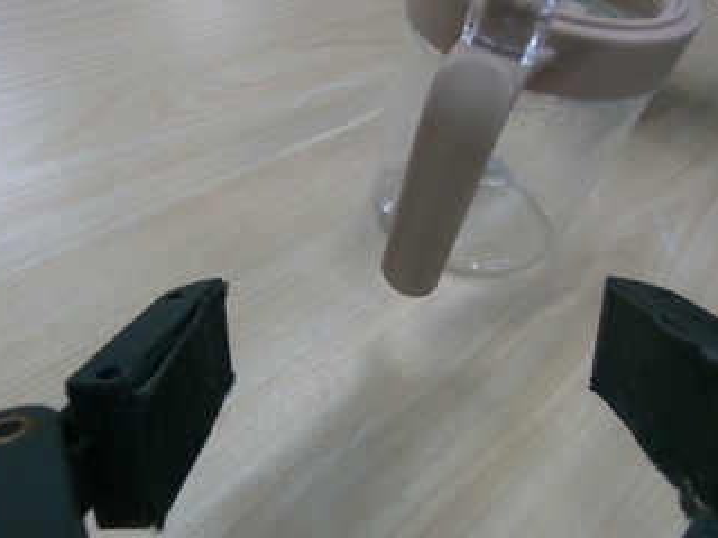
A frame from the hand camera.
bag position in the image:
No bag in this image.
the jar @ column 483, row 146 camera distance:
4.2 in.
